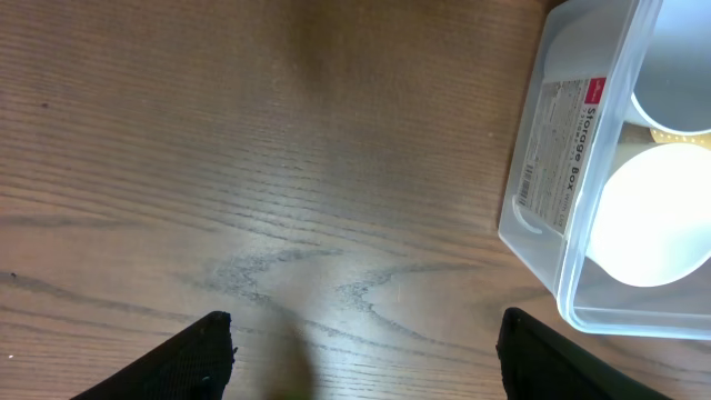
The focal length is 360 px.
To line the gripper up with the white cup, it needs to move fifteen centimetres right.
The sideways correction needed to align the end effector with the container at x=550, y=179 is eleven centimetres right.
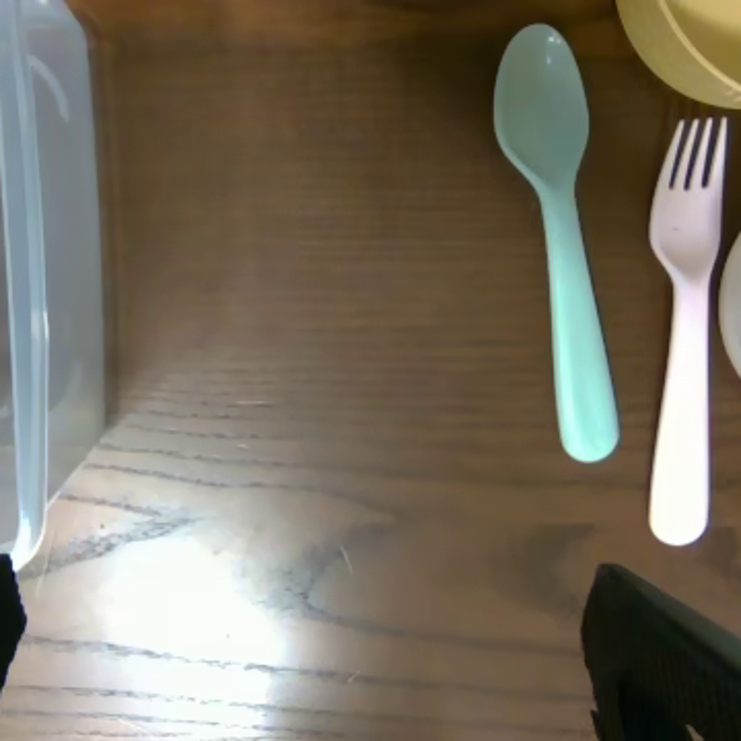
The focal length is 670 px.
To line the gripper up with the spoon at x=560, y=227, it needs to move ten centimetres right.
